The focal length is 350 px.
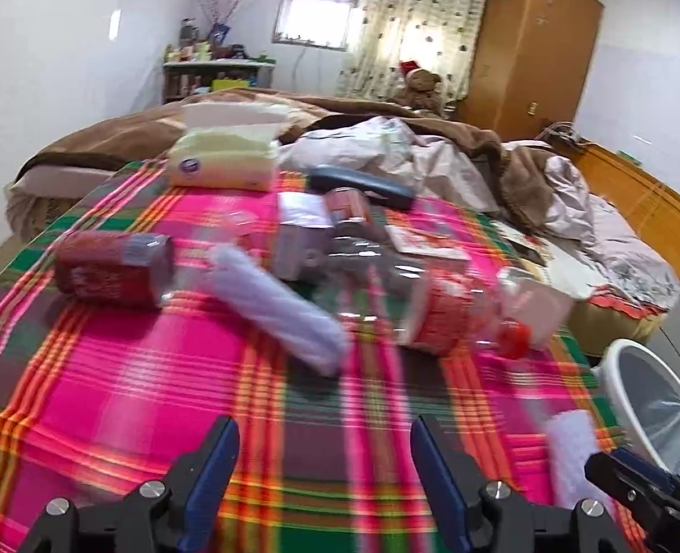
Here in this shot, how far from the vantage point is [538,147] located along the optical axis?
4.457 ft

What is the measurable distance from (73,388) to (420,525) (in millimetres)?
206

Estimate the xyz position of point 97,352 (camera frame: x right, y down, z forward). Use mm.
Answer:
(-152, 42, 174)

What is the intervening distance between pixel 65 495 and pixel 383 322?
237 millimetres

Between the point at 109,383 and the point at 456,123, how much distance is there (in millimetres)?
1092

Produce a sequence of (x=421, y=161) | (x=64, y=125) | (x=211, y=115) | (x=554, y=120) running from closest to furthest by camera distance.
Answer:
1. (x=211, y=115)
2. (x=421, y=161)
3. (x=64, y=125)
4. (x=554, y=120)

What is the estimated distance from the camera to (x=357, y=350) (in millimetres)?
229

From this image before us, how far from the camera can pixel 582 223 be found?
2.903 ft

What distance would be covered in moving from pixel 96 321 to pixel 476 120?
2458 millimetres

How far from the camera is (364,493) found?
14.4cm

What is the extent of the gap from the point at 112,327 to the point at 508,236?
913mm

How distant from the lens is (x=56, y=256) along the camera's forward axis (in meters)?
0.178

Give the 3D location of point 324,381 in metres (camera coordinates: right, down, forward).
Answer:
(-0.009, 0.063, 0.201)

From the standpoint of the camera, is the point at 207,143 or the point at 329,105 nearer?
the point at 207,143

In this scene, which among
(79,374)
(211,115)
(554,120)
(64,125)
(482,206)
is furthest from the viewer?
(554,120)

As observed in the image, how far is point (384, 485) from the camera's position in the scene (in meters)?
0.150

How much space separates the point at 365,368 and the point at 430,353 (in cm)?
4.6

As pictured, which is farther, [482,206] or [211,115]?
[482,206]

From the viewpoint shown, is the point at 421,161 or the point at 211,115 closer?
the point at 211,115

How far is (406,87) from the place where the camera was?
2350 mm

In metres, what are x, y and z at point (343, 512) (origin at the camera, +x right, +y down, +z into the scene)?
(0.003, 0.109, 0.134)

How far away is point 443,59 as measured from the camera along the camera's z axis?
7.279 feet

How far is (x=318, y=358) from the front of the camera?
7.54 inches
